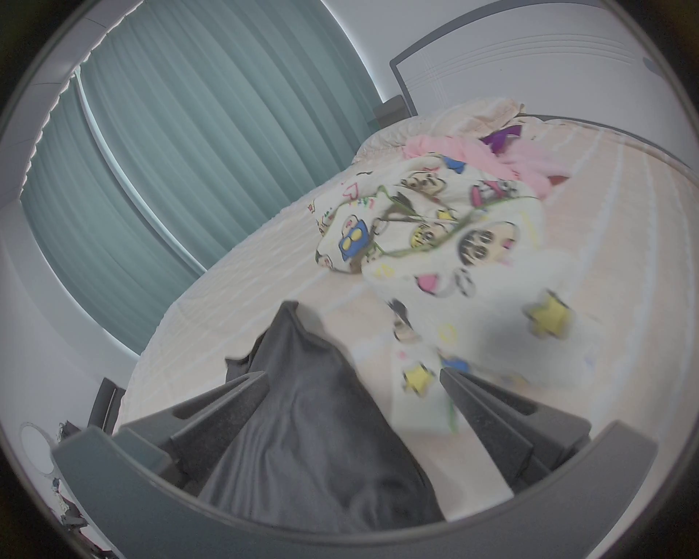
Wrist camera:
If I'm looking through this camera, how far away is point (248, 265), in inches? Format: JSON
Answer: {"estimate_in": 21.0}
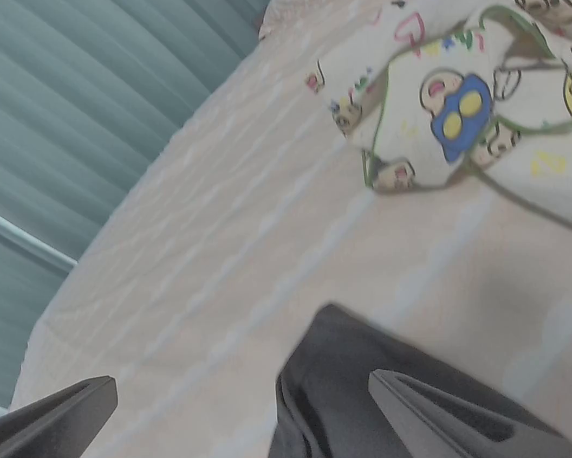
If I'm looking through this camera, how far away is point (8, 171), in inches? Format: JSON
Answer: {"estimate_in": 32.7}
